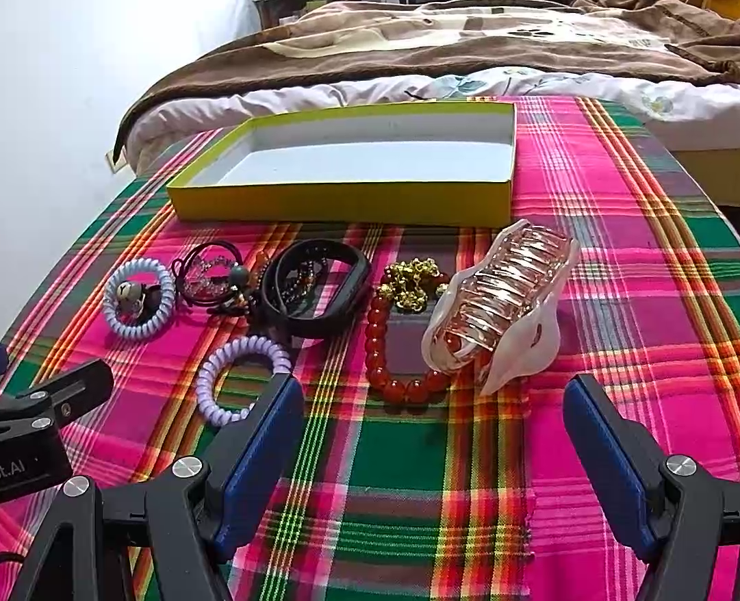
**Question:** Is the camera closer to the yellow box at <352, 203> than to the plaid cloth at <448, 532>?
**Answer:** no

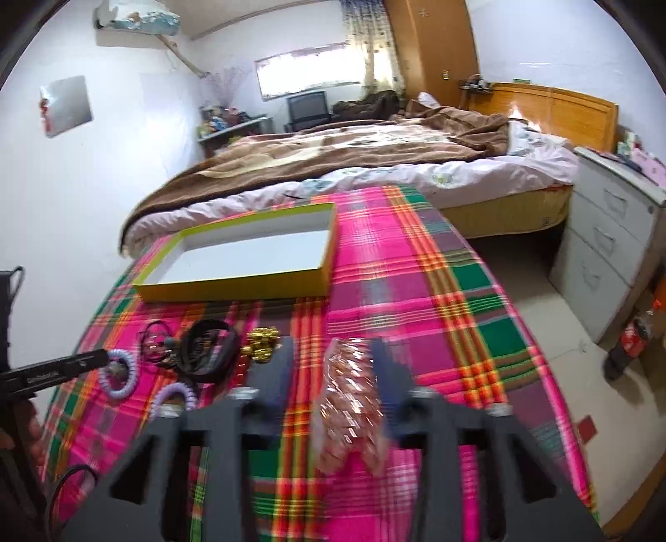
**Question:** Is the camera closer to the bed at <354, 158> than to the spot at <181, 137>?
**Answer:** yes

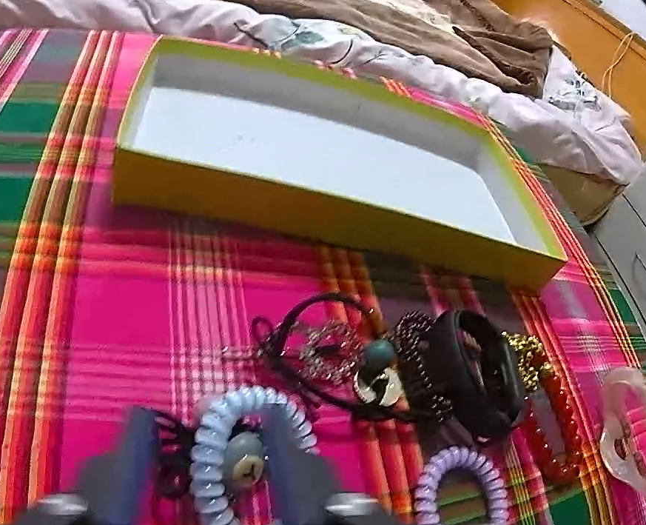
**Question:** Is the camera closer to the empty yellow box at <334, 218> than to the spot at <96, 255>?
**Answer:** no

